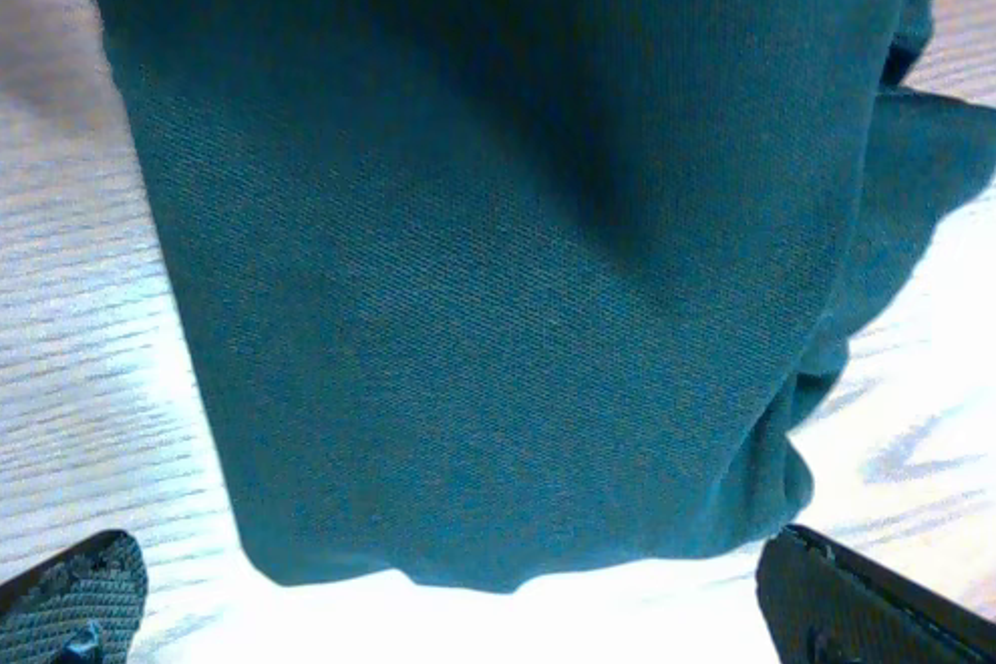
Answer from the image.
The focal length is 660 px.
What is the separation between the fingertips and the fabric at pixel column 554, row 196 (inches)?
About 3.5 in.

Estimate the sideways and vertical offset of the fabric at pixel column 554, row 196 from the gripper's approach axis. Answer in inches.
Right: 0.9 in and up: 1.3 in.

